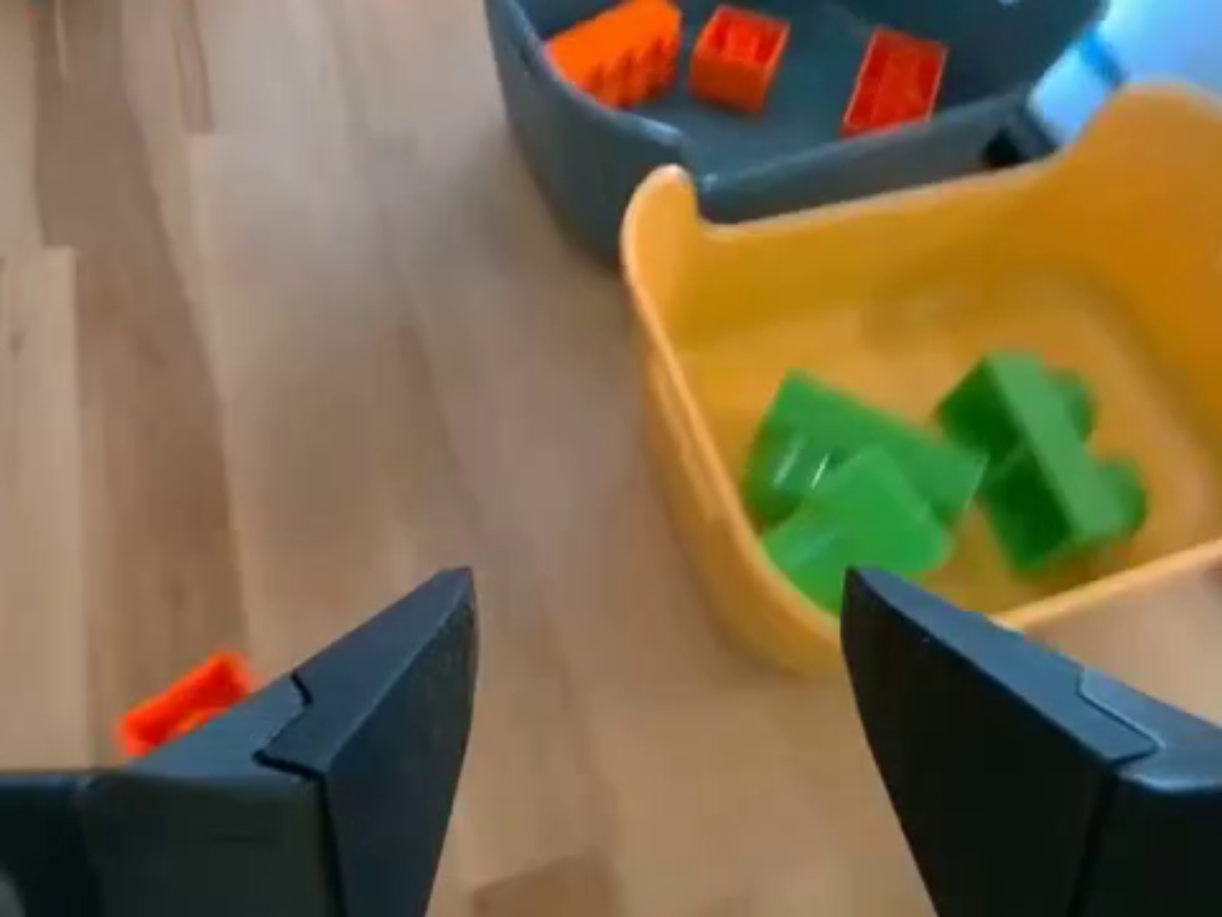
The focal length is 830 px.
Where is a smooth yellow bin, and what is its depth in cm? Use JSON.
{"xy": [1070, 258], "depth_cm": 29.6}
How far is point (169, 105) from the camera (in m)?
0.340
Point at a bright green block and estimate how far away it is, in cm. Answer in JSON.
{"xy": [861, 523], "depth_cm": 19.7}
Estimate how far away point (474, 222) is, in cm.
32.3
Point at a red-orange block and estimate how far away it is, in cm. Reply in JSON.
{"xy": [742, 36], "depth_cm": 33.9}
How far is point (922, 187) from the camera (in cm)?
32.1
